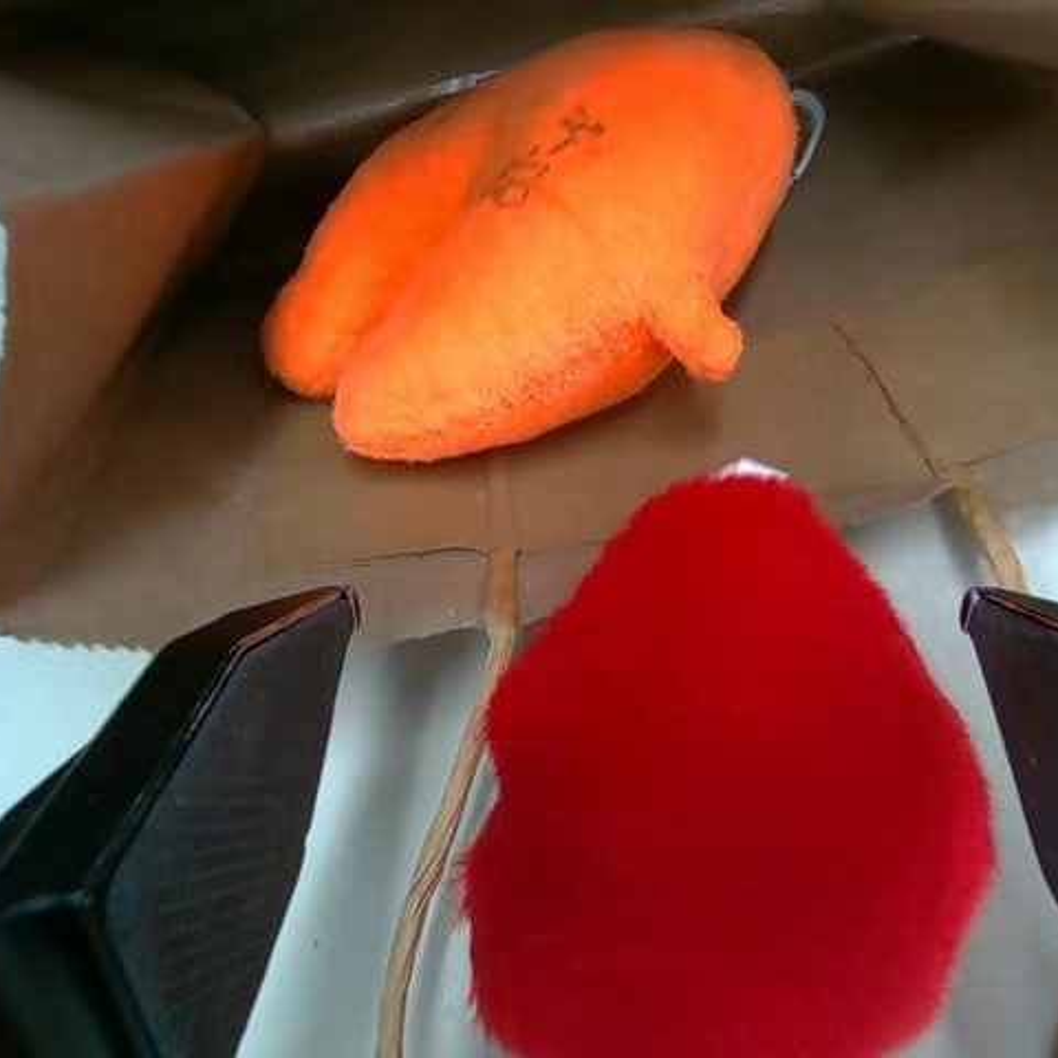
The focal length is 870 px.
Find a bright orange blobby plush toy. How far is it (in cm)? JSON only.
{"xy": [532, 232], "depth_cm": 14.5}
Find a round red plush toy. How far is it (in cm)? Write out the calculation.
Pixel: (730, 761)
Edge pixels: (492, 761), (979, 761)
Size in pixels = 979 − 492 = 487 px
Physical size ≈ 5.4 cm
Depth = focal length × physical size ÷ size in pixels = 870 × 5.4 ÷ 487 = 9.6 cm
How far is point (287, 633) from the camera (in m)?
0.083
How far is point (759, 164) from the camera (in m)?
0.156
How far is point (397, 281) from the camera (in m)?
0.169
